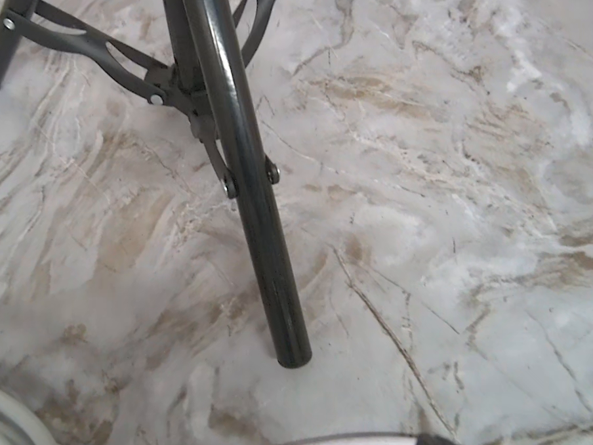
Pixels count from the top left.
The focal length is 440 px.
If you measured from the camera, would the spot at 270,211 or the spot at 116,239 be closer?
It's the spot at 270,211.
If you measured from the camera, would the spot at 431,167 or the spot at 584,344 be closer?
It's the spot at 584,344.
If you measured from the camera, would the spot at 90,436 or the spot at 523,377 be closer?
It's the spot at 90,436.
